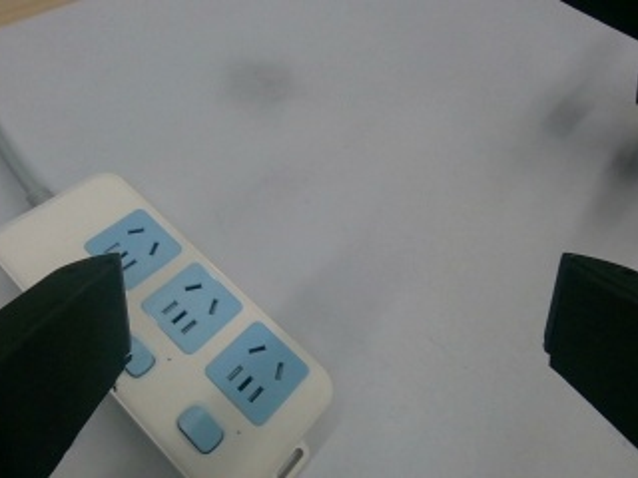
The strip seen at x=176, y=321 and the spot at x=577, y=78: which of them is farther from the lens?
The spot at x=577, y=78, it's more distant.
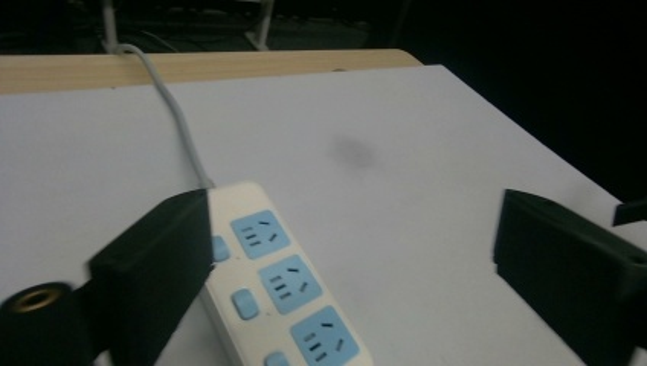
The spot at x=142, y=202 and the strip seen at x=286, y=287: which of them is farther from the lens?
The spot at x=142, y=202, it's more distant.
